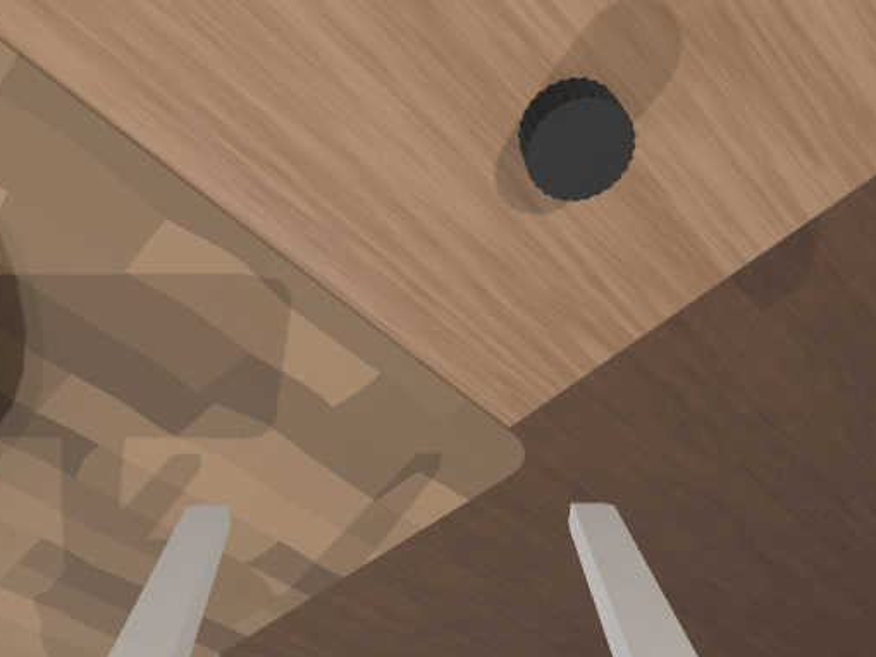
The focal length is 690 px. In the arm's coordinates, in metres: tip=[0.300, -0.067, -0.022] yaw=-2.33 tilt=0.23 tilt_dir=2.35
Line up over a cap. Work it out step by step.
Cap: at (575, 140)
Where the gripper would land: (398, 307)
Error right in the picture ≈ 0.034 m
Error up in the picture ≈ 0.046 m
Picture right, in the arm's axes = (cos(yaw), sin(yaw)) = (cos(-2.33), sin(-2.33)) = (-0.688, -0.725)
Picture up, in the arm's axes = (-sin(yaw), cos(yaw)) = (0.725, -0.688)
Move = error right * picture right + error up * picture up = 0.034 * (-0.688, -0.725) + 0.046 * (0.725, -0.688) = (0.010, -0.056) m
Goal = tip + move = (0.300, -0.067) + (0.010, -0.056) = (0.310, -0.123) m
Length of the move = sqrt(0.010^2 + (-0.056)^2) = 0.057 m
Lined up to begin with (within 0.02 m)? 0.057 >= 0.02, so no
